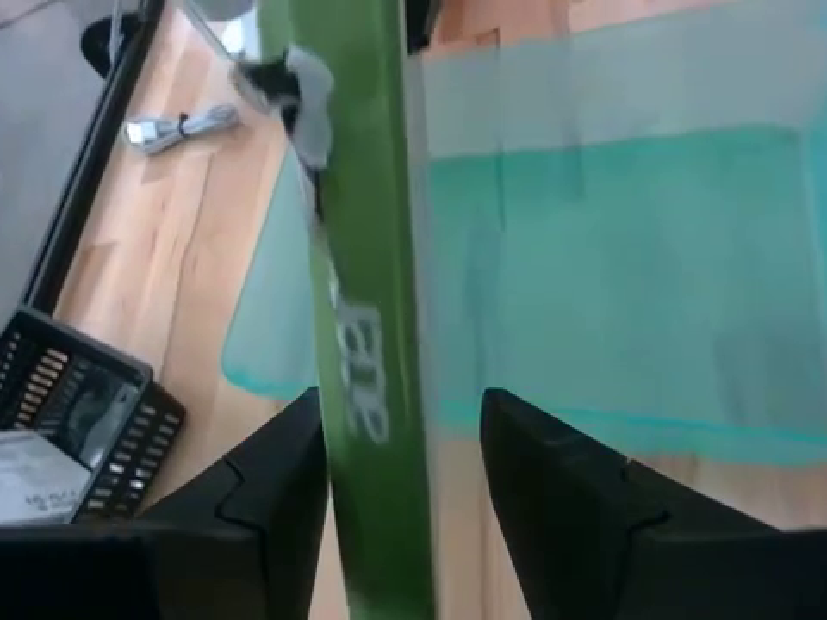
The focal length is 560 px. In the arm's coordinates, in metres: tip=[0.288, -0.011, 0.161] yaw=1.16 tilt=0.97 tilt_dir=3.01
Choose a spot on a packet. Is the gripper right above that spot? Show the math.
Packet: at (360, 259)
Where the gripper would land: (522, 549)
Offset right in the picture ≈ 0.011 m, ignoring height (the point only appears left of the landing spot because of the viewpoint)
Offset up in the picture ≈ -0.002 m
Picture right, in the arm's axes = (cos(yaw), sin(yaw)) = (cos(1.16), sin(1.16)) = (0.399, 0.917)
Picture up, in the arm's axes = (-sin(yaw), cos(yaw)) = (-0.917, 0.399)
Move = offset right · picture right + offset up · picture up = 0.011 · (0.399, 0.917) + (-0.002) · (-0.917, 0.399) = (0.006, 0.009) m
New position = tip + move = (0.288, -0.011) + (0.006, 0.009) = (0.294, -0.002) m
Length of the move = √(0.006² + 0.009²) = 0.011 m
Lined up (within 0.02 m)? 0.011 < 0.02, so yes
